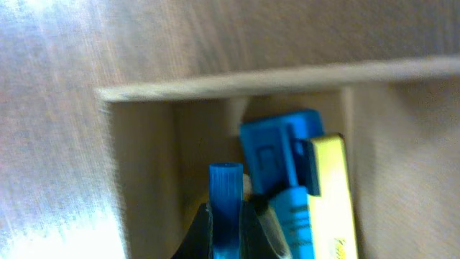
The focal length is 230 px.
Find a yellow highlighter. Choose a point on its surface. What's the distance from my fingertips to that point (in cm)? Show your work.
Where the fingertips would meet: pixel (227, 214), depth ~ 9.5 cm
Yellow highlighter: pixel (331, 208), depth ~ 13.9 cm
Forward = object depth - fingertip depth = 13.9 - 9.5 = 4.4 cm
Right of the fingertips ~ 6.3 cm
Down from the fingertips ~ 1.3 cm
Total distance = sqrt(forward**2 + right**2 + down**2) = sqrt(4.4**2 + 6.3**2 + 1.3**2) = 7.8 cm
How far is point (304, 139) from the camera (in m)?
0.147
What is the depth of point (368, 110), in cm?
16.2
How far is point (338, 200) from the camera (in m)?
0.139
